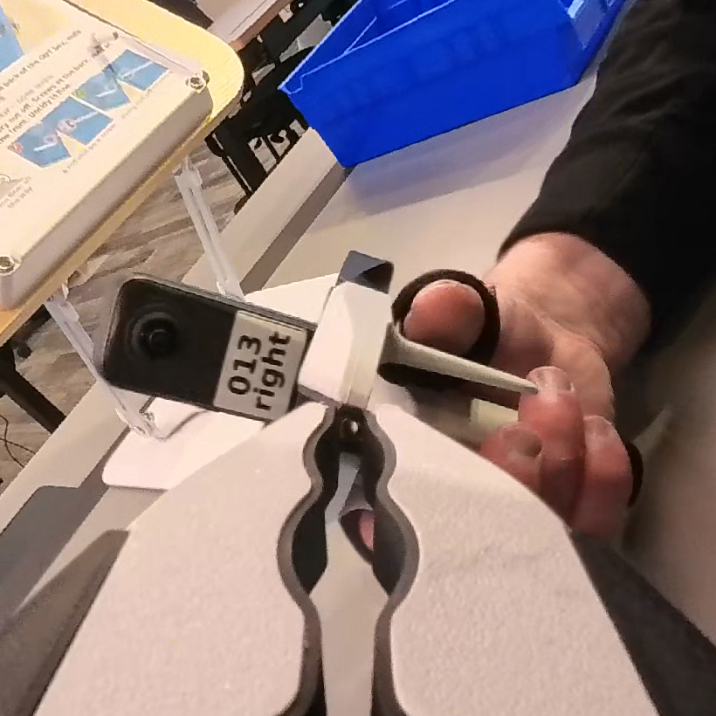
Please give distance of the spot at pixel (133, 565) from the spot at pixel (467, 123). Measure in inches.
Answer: About 26.4 inches, straight-line.
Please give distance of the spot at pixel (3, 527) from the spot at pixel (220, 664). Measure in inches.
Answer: About 24.0 inches, straight-line.
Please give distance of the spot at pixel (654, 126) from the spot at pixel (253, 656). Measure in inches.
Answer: About 13.3 inches, straight-line.
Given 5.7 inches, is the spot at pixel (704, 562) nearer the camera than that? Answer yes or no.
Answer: no
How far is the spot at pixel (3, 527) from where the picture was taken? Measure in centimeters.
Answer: About 59.2 centimeters from the camera.
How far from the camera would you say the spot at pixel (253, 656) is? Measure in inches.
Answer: 2.8 inches.
